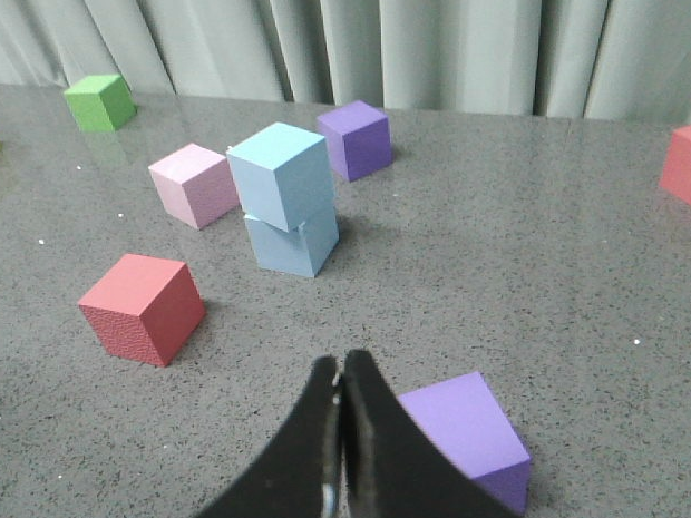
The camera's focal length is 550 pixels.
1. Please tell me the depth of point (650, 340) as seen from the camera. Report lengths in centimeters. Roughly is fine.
41 centimeters
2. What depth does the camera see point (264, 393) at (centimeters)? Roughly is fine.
41 centimeters
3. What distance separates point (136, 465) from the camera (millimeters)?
381 millimeters
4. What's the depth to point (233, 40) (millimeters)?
780 millimeters
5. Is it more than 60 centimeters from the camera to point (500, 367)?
No
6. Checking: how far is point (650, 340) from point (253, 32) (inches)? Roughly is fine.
25 inches
